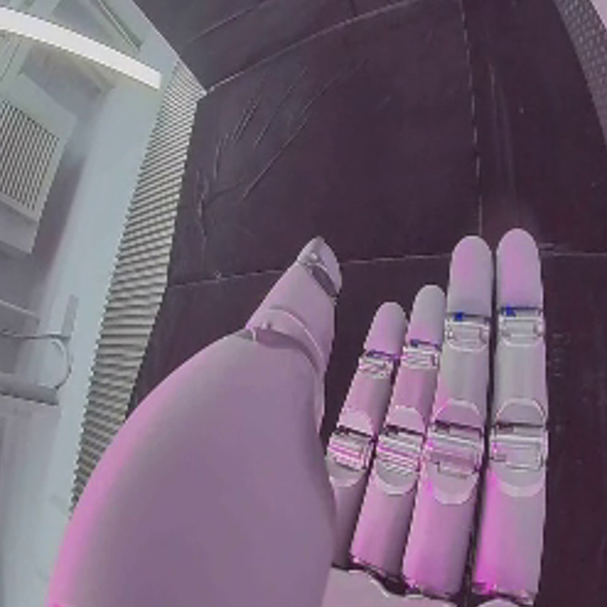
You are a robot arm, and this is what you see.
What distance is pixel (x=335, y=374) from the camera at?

0.725m

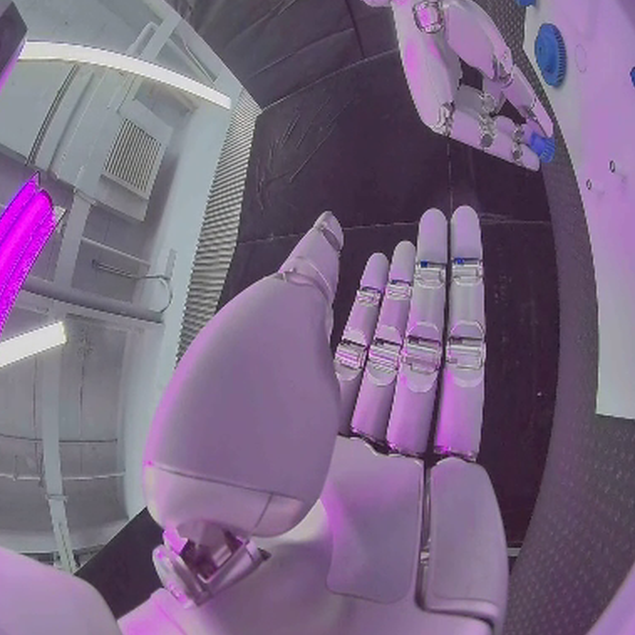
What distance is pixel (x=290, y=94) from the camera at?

1.096m

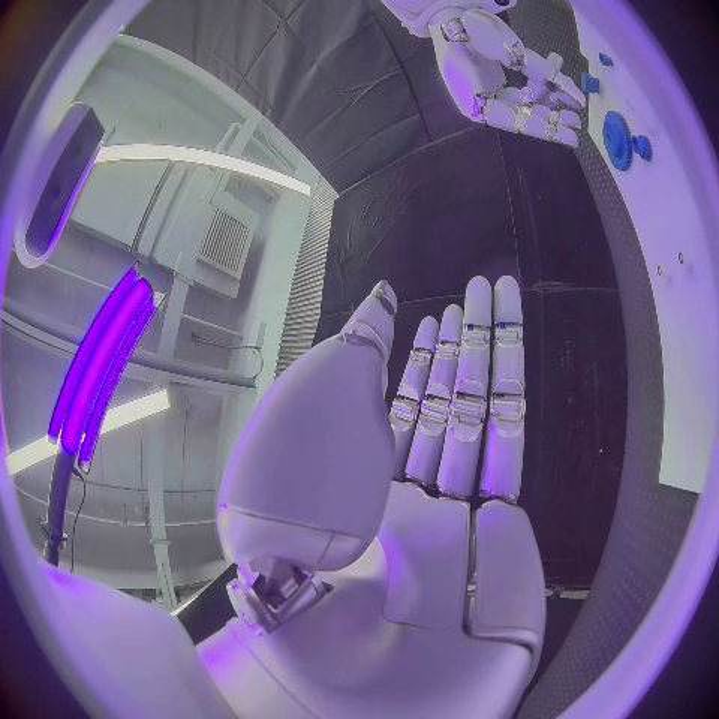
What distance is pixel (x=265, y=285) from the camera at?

1.744m

